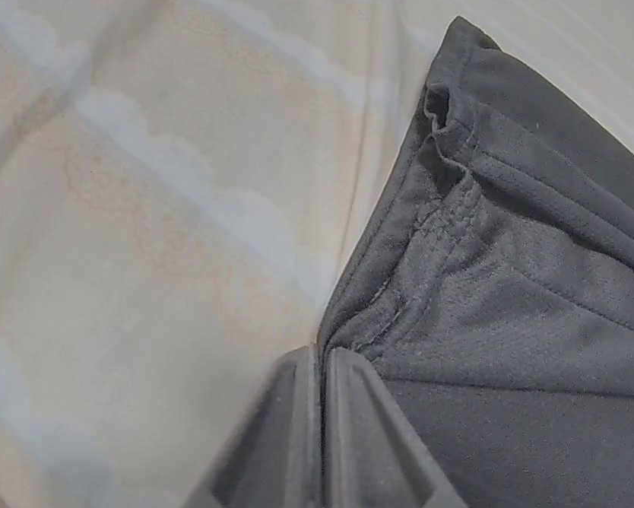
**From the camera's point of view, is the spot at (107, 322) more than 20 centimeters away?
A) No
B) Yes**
A) No

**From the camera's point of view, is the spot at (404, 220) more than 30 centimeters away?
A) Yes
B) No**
B) No

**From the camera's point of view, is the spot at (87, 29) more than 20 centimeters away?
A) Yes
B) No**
B) No

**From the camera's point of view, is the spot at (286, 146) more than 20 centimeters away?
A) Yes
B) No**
B) No

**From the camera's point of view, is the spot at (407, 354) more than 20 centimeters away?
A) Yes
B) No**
B) No

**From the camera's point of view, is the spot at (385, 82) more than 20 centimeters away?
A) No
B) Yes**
A) No

